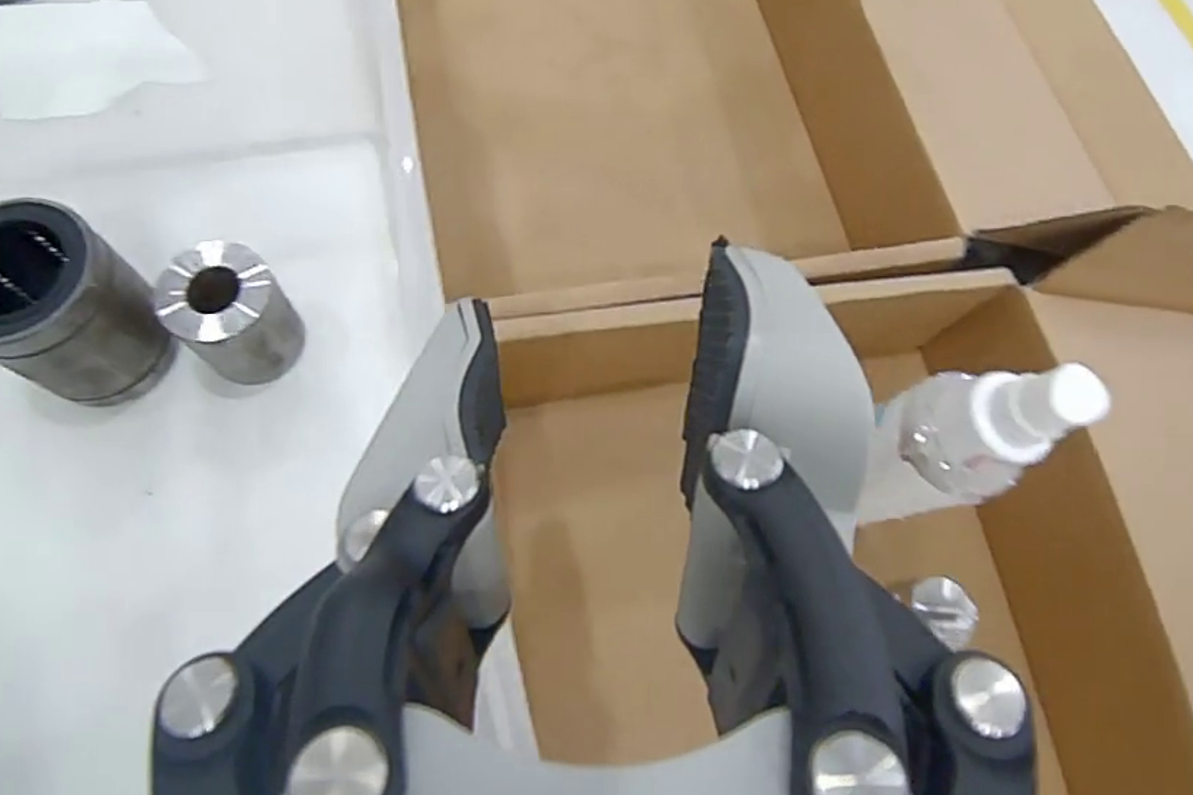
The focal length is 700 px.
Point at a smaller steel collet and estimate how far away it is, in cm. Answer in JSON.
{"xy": [230, 316], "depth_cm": 23.8}
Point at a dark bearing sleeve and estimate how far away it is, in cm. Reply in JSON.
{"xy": [51, 323], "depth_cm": 20.9}
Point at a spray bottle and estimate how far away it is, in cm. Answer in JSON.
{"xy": [991, 429], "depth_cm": 19.0}
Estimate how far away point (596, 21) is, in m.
0.38
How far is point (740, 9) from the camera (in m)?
0.40
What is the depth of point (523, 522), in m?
0.27
